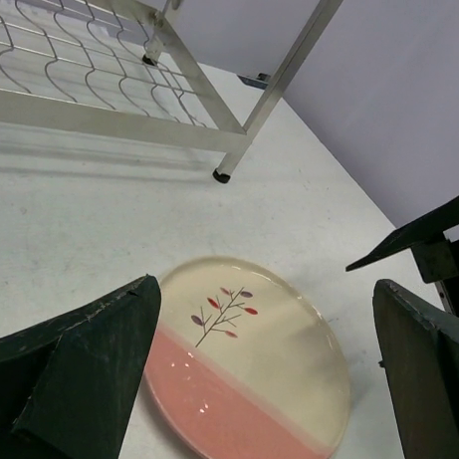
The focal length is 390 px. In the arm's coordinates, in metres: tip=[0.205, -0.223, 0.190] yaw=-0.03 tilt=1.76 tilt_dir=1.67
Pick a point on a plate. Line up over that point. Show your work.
Plate: at (247, 368)
Spot straight below the gripper: (109, 457)
Error right in the image ≈ 0.088 m
Error up in the image ≈ 0.096 m
Image right, in the arm's axes = (cos(yaw), sin(yaw)) = (cos(-0.03), sin(-0.03)) = (1.000, -0.030)
Image up, in the arm's axes = (-sin(yaw), cos(yaw)) = (0.030, 1.000)
Move = error right * image right + error up * image up = 0.088 * (1.000, -0.030) + 0.096 * (0.030, 1.000) = (0.091, 0.093) m
New position = tip + move = (0.205, -0.223) + (0.091, 0.093) = (0.296, -0.130) m
Distance to move = sqrt(0.091^2 + 0.093^2) = 0.130 m
Lined up before the move (within 0.02 m)? 0.130 >= 0.02, so no
